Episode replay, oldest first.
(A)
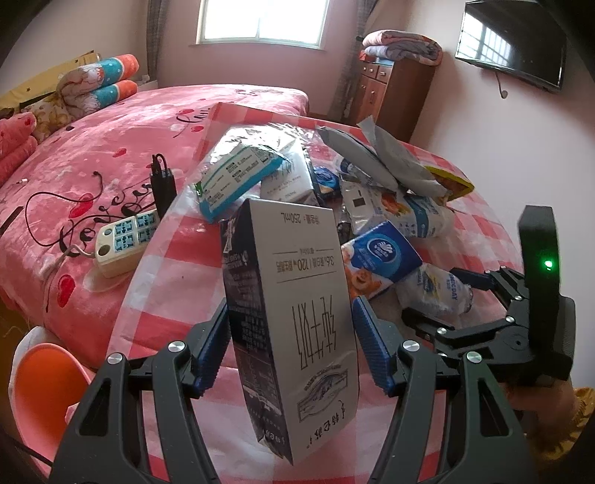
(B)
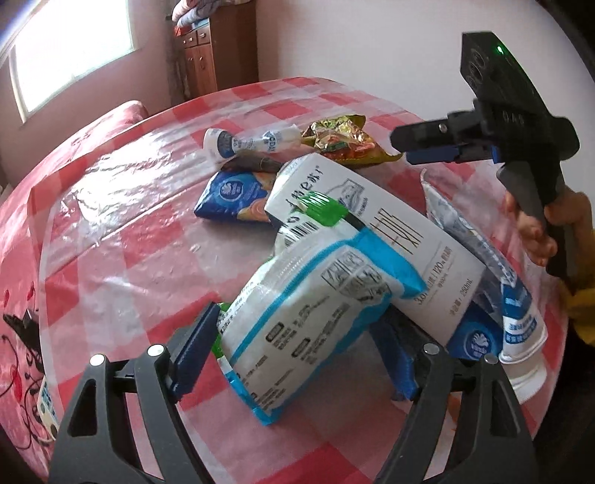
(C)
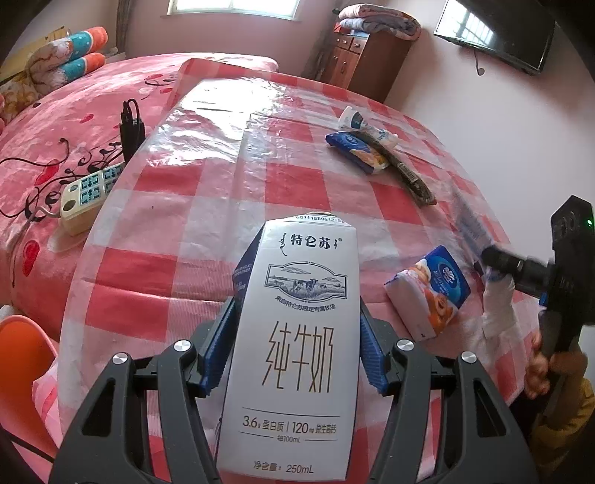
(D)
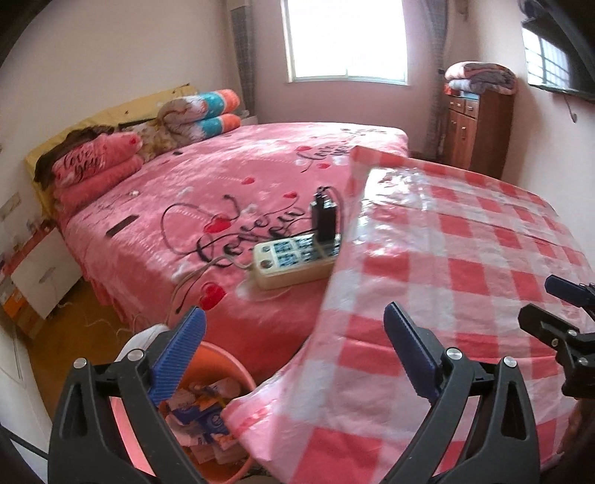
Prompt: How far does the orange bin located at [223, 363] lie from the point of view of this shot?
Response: 249 millimeters

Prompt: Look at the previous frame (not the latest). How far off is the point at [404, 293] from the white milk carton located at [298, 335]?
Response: 91 millimeters

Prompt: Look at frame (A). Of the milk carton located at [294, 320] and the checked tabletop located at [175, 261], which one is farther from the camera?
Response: The checked tabletop

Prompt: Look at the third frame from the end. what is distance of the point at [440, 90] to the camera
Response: 490 millimeters

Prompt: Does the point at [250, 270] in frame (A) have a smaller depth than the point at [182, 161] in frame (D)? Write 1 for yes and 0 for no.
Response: 1

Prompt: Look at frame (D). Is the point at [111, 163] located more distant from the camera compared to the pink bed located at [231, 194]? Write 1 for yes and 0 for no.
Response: 1

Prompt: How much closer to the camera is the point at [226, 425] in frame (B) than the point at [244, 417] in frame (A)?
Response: 27 millimeters

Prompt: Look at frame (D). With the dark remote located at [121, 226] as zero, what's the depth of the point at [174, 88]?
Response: 1102 millimeters

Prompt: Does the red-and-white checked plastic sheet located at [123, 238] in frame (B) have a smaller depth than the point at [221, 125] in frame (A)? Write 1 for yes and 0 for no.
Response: 1

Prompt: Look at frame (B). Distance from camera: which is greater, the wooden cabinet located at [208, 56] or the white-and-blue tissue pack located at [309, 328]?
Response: The wooden cabinet

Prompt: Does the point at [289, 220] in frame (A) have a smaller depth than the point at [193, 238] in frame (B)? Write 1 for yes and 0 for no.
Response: 1

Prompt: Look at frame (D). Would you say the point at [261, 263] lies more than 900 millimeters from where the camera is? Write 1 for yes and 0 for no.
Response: 0

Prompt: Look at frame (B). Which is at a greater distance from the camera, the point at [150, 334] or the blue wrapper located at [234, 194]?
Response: The blue wrapper located at [234, 194]

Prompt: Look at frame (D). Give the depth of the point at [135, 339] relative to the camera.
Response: 301 millimeters

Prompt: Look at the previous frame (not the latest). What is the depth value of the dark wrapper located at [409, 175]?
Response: 242 millimeters

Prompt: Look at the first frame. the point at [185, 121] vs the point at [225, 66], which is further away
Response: The point at [225, 66]

